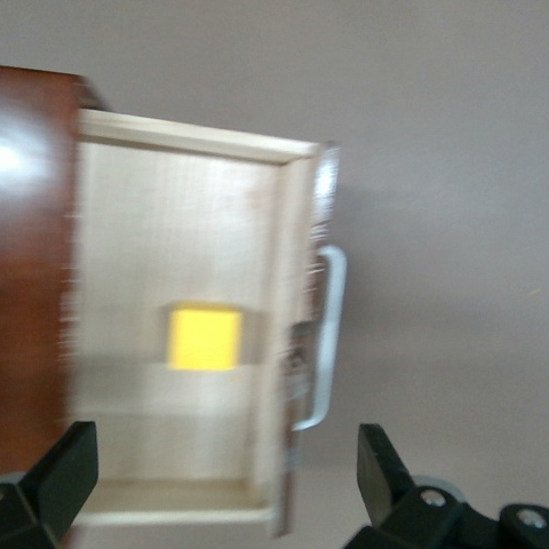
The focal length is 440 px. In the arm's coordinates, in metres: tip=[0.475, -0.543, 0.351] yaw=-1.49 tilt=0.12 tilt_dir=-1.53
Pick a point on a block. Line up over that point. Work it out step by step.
Block: at (204, 337)
Going straight down, the gripper lands at: (213, 334)
Offset right in the picture ≈ -0.007 m
Offset up in the picture ≈ -0.002 m
Picture right, in the arm's axes = (cos(yaw), sin(yaw)) = (cos(-1.49), sin(-1.49)) = (0.081, -0.997)
Picture up, in the arm's axes = (-sin(yaw), cos(yaw)) = (0.997, 0.081)
Move = offset right × picture right + offset up × picture up = -0.007 × (0.081, -0.997) + (-0.002) × (0.997, 0.081) = (-0.003, 0.007) m
Target = tip + move = (0.475, -0.543) + (-0.003, 0.007) = (0.472, -0.536) m
Distance to move = √((-0.003)² + 0.007²) = 0.008 m
Lined up to begin with (within 0.02 m)? 0.008 < 0.02, so yes
